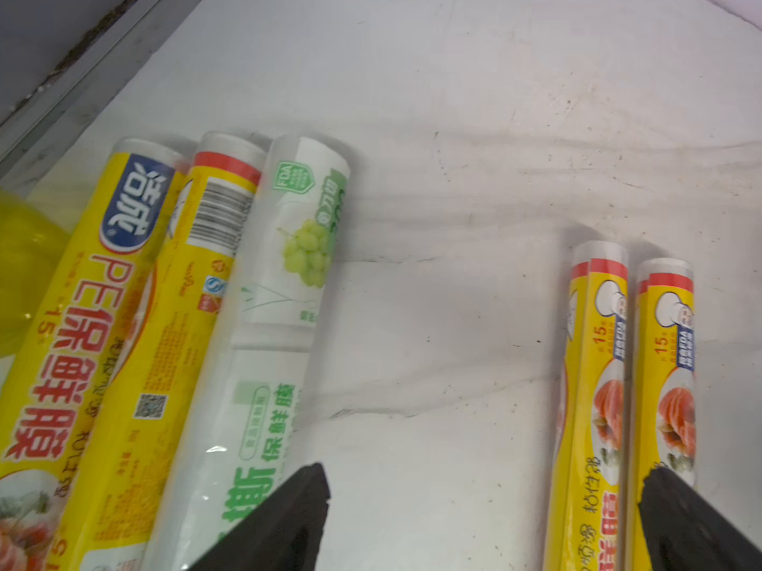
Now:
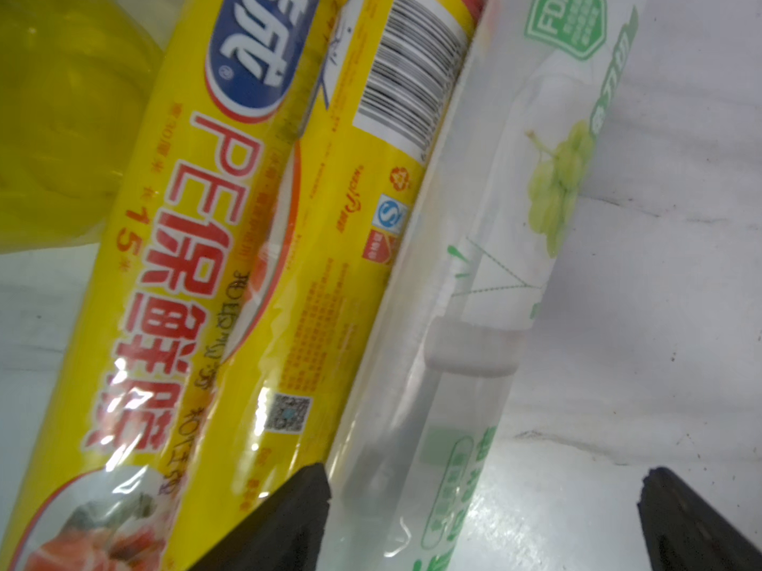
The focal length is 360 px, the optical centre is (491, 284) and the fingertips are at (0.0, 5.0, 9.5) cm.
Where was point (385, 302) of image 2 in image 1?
[213, 331]
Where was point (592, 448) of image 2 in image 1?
[387, 411]
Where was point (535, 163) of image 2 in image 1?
[283, 241]
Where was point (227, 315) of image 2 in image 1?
[110, 366]
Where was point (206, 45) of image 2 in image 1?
[99, 221]
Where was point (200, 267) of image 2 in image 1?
[92, 335]
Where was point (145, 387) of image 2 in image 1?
[50, 413]
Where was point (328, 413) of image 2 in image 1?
[180, 405]
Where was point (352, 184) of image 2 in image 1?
[187, 271]
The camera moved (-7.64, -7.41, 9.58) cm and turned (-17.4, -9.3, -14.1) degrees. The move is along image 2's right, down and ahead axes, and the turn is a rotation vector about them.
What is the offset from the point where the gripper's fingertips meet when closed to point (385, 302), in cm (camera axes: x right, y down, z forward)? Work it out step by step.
Match in image 1: (213, 331)
Lens distortion: small
With the camera's turn undone = (213, 331) rotated by (17.4, 9.3, 14.1) degrees = (299, 164)
Shift in y = 164 - 302 = -138 px
Pixels from centre = 164 - 284 = -120 px
Depth = (focal length * move down - pixels from centre * move ahead) / shift = (360 * (-7.41) - (-120) * 9.58) / (-138) = (-2667.6 - (-1149.6)) / (-138) = -1518 / (-138) = 11.0 cm
Right of the camera = (x - centre x) * depth / focal length = (385 - 491) * 11.0 / 360 = -3.2 cm
Down from the camera = (y - centre y) * depth / focal length = (302 - 284) * 11.0 / 360 = 0.6 cm
From the fingertips = (right, down, depth) - fingertips = (-3.2, 0.6, 11.0) - (0.0, 5.0, 9.5) = (-3.2, -4.4, 1.5) cm
Is that point where the fingertips would close? no
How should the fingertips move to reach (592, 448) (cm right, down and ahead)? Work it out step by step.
Match in image 1: (387, 411)
Lens distortion: small
With the camera's turn undone = (387, 411) rotated by (17.4, 9.3, 14.1) degrees = (439, 276)
Shift in y = 276 - 448 = -172 px
Pixels from centre = 276 - 284 = -8 px
Depth = (focal length * move down - pixels from centre * move ahead) / shift = (360 * (-7.41) - (-8) * 9.58) / (-172) = (-2667.6 - (-76.64)) / (-172) = -2590.96 / (-172) = 15.1 cm
Right of the camera ~ 4.2 cm
Down from the camera ~ 6.5 cm
From the fingertips = (right, down, depth) - fingertips = (4.2, 6.5, 15.1) - (0.0, 5.0, 9.5) = (4.2, 1.5, 5.6) cm
Is that point where the fingertips would close? no
